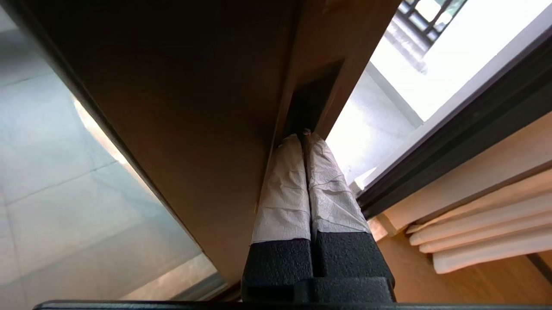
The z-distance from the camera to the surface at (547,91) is 50.7 cm.
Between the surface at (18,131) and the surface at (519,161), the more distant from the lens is the surface at (18,131).
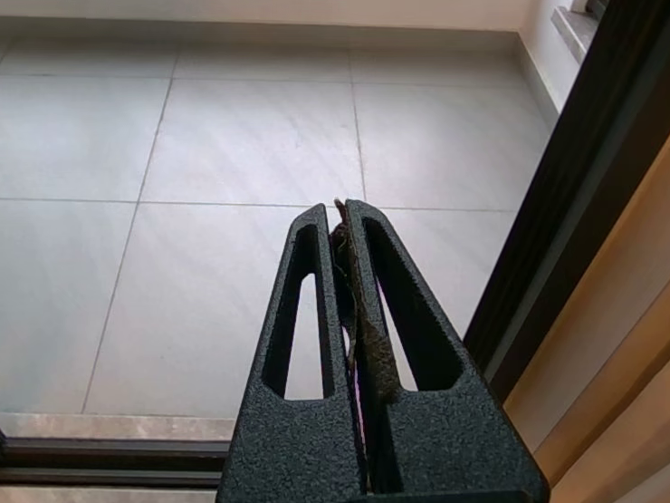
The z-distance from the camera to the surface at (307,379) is 116.8 cm.
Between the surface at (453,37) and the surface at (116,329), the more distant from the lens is the surface at (453,37).
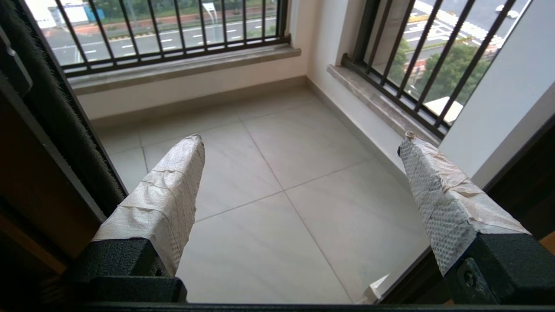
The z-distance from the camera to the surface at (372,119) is 154.8 cm.
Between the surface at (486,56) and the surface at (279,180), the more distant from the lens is the surface at (279,180).
